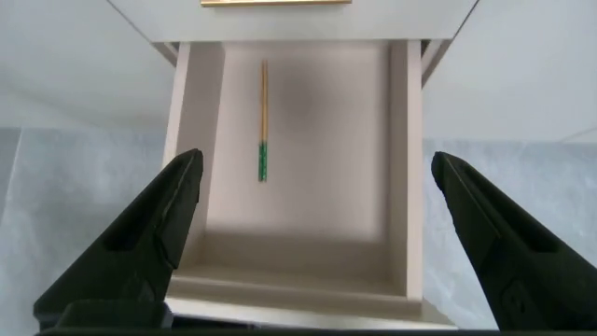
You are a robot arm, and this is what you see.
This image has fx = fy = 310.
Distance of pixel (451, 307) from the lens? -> 80.5 cm.
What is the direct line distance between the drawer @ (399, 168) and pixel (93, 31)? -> 44.0 cm.
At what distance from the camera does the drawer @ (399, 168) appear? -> 43.7 cm.
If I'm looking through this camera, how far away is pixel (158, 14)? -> 34.2 cm.
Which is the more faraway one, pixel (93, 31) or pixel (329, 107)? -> Pixel (329, 107).
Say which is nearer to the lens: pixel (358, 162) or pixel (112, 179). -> Pixel (358, 162).
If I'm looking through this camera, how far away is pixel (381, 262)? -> 50.2 cm.
